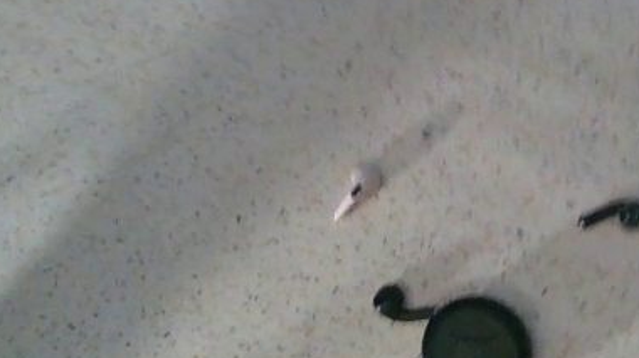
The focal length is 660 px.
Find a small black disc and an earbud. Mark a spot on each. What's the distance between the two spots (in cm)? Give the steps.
Small black disc: pixel (478, 342), depth ≈ 28.5 cm
Earbud: pixel (634, 214), depth ≈ 28.8 cm
Difference in the image plane ≈ 8.8 cm
Depth difference = 28.8 − 28.5 = 0.3 cm
Straight-line distance = √(difference in the image plane² + depth difference²) = √(8.8² + 0.3²) = 8.8 cm
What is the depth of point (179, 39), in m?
0.42
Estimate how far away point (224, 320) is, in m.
0.35
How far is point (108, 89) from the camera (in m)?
0.43
